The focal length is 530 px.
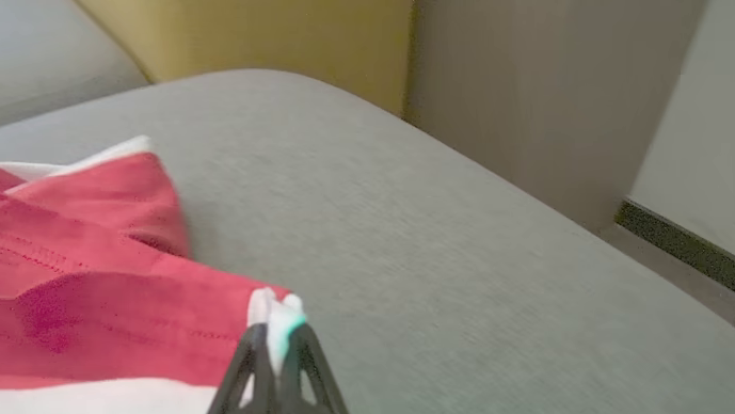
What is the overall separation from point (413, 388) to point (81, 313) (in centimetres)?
11.8

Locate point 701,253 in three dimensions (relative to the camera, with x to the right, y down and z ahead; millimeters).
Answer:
(493, 74, 872)

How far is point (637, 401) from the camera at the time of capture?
189 mm

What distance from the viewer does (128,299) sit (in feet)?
0.539

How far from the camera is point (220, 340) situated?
16.1cm

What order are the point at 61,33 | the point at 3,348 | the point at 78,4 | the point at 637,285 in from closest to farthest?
the point at 3,348 → the point at 637,285 → the point at 61,33 → the point at 78,4

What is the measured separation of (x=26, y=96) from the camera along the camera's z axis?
19.87 inches

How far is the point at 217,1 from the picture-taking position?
21.41 inches

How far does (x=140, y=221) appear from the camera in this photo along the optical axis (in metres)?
0.209

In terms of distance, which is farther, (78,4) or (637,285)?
(78,4)

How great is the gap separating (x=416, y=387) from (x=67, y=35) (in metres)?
0.619

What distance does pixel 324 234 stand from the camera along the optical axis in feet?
0.849

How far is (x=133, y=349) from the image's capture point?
0.160 metres

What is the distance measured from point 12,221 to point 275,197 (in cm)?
13.1

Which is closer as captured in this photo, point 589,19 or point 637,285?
point 637,285

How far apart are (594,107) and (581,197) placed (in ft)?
0.539

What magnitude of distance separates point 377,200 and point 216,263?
0.314 feet

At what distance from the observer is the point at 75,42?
593 mm

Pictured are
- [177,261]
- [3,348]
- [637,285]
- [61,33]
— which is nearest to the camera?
[3,348]

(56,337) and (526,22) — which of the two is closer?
(56,337)

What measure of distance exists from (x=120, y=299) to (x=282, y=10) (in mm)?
482

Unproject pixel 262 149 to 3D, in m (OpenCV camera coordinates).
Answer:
(-0.065, -0.035, 0.329)

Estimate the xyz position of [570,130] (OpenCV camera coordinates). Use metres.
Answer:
(0.247, -0.090, 0.730)
